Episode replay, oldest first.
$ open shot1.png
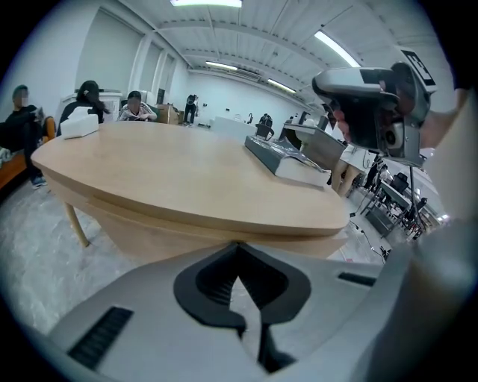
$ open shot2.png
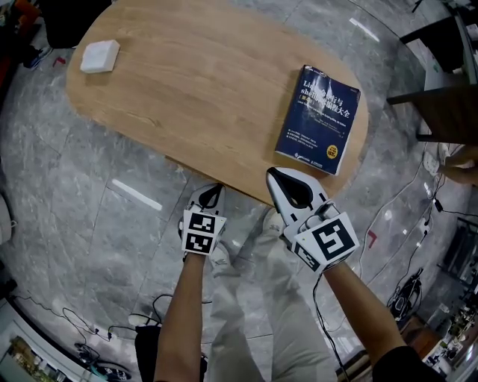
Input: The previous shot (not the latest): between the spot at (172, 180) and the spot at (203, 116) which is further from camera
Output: the spot at (203, 116)
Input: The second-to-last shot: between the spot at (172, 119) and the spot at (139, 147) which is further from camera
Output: the spot at (172, 119)
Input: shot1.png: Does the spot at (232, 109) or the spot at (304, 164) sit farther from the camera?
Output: the spot at (232, 109)
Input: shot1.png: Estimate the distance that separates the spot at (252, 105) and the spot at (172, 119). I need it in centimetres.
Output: 329 cm
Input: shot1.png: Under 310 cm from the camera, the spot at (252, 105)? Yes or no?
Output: no
